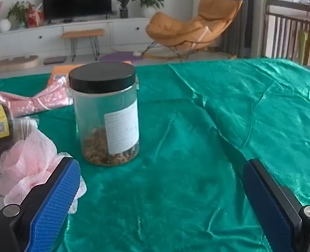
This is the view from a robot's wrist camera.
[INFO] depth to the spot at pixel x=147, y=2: 2.66m
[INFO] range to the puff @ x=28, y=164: 0.20m
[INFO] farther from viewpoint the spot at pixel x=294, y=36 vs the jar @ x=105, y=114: the spot at pixel x=294, y=36
